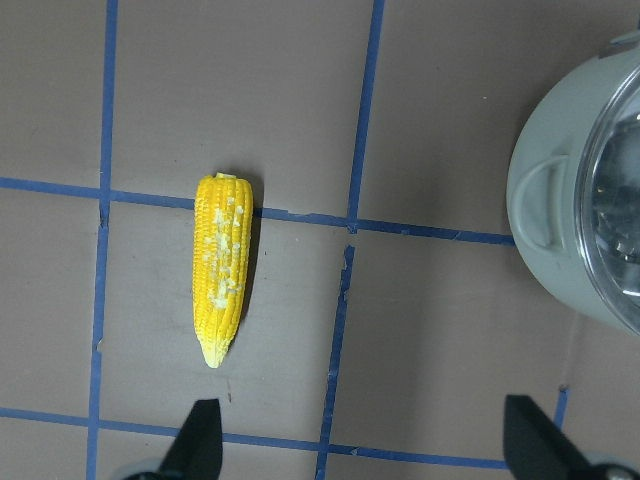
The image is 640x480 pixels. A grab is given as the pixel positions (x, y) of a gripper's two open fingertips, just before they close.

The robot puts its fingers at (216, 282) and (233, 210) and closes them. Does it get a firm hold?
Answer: No

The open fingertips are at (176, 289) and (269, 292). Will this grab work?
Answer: Yes

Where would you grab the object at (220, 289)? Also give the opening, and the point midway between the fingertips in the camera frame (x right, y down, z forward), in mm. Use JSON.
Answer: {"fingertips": [[187, 268], [259, 275]], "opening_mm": 68, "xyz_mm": [-94, 29, 440]}

